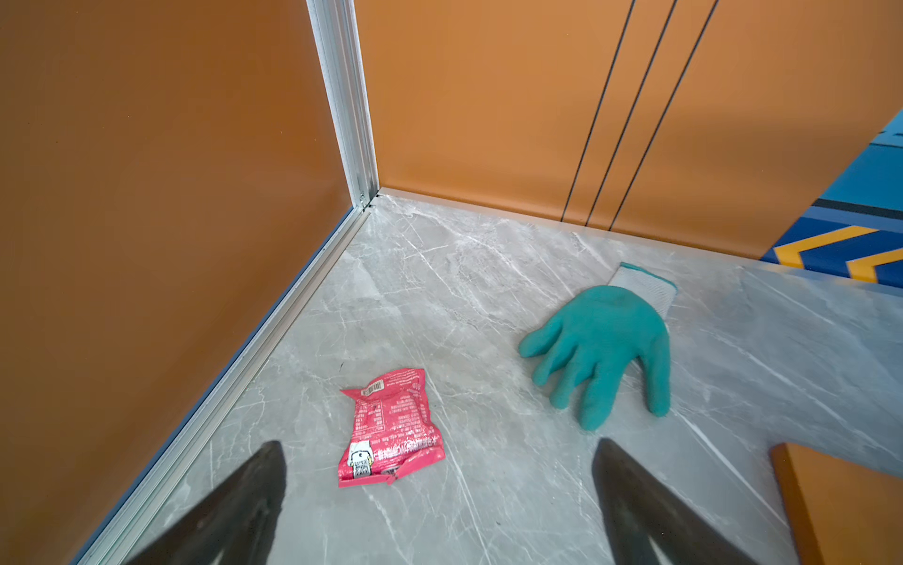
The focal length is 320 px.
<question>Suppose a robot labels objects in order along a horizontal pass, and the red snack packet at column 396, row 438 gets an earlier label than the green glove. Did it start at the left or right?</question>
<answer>left</answer>
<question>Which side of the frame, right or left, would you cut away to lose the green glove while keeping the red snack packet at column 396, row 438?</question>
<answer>right</answer>
